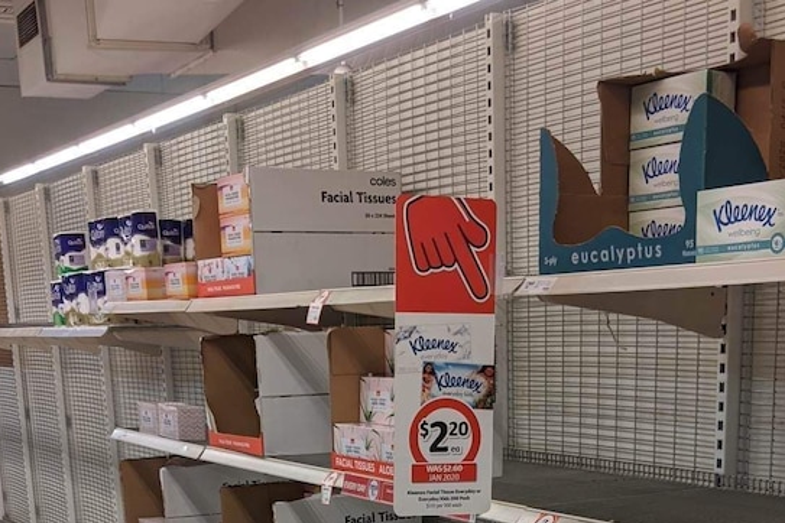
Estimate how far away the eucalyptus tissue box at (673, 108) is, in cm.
153.1
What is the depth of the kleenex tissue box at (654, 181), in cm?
156.2
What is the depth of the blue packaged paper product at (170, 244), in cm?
310.9
